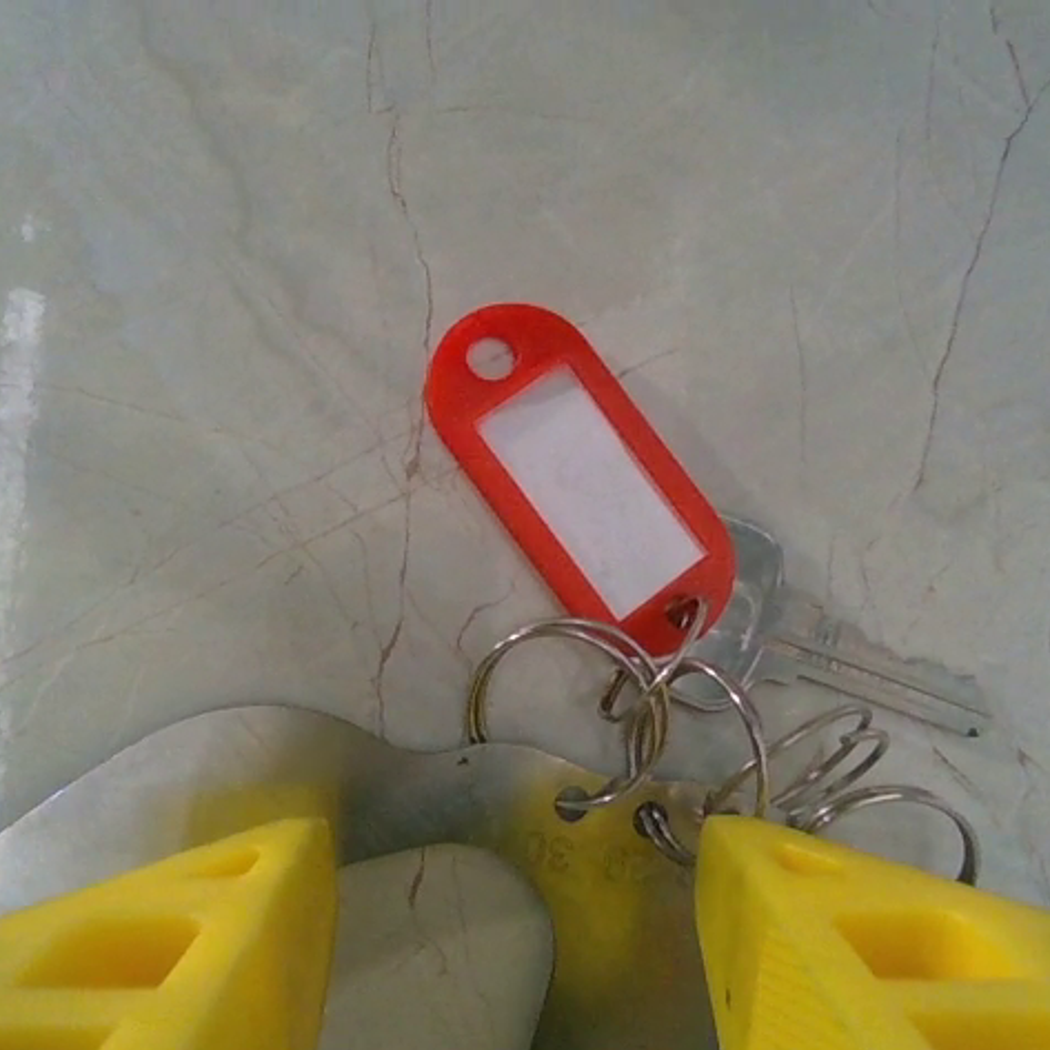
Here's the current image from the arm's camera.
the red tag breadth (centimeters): 2.2
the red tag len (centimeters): 4.6
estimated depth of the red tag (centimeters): 10.9
